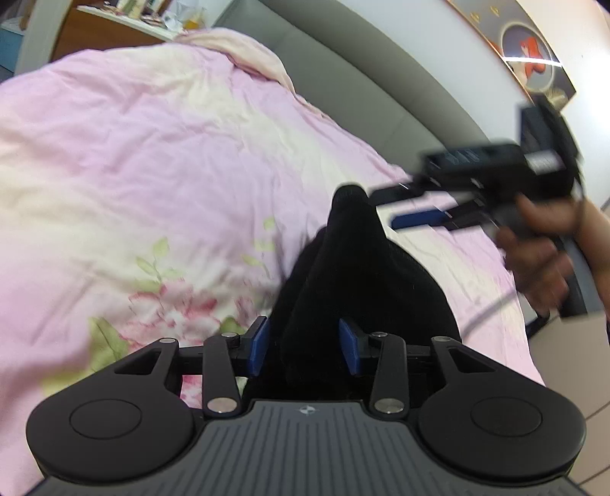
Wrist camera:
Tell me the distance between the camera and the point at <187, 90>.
456 millimetres
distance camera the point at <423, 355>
88 millimetres
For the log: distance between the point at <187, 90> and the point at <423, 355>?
580 millimetres
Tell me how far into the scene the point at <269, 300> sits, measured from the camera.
280 millimetres
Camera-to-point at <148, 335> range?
174 millimetres
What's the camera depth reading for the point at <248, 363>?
91 millimetres
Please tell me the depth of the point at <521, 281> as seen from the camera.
189 millimetres
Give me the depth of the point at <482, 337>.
565 millimetres
